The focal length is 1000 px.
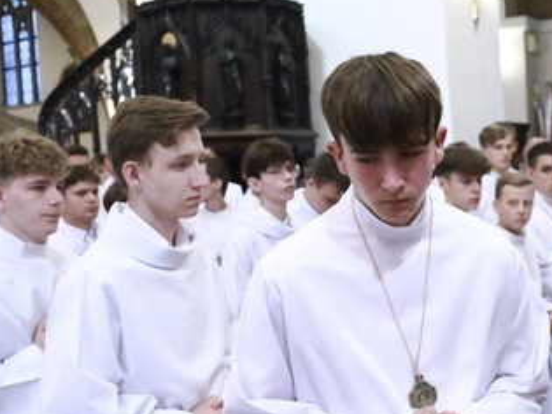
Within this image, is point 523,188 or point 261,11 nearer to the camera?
point 523,188

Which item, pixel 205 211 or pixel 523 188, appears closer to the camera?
pixel 523 188

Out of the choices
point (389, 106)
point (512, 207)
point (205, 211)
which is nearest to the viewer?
point (389, 106)

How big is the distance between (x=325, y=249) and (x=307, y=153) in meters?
6.87

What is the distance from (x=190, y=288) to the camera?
272cm

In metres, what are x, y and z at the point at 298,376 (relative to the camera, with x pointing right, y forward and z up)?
(0.04, 1.88, -0.32)

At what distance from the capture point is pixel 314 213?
527 cm

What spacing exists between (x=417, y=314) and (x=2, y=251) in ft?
5.57

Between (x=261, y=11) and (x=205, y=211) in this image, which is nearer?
(x=205, y=211)

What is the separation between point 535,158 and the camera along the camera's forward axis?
5918 mm

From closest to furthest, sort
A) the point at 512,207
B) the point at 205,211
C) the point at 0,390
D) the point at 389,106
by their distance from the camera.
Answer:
the point at 389,106
the point at 0,390
the point at 512,207
the point at 205,211

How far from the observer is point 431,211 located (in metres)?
1.97

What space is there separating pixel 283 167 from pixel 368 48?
145 inches

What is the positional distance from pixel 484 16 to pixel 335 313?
7.47 m

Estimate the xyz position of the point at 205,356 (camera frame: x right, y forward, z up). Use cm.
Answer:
(-19, 269, -40)

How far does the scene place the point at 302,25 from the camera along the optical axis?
348 inches

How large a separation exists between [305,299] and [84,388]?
33.2 inches

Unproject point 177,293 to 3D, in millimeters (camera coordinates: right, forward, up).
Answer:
(-257, 2683, -231)

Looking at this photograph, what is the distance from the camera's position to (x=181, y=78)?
8.36 meters

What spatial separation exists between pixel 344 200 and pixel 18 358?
1455 mm

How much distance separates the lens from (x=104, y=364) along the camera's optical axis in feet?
8.27

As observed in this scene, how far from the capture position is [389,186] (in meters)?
1.79

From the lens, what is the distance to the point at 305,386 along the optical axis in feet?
6.15
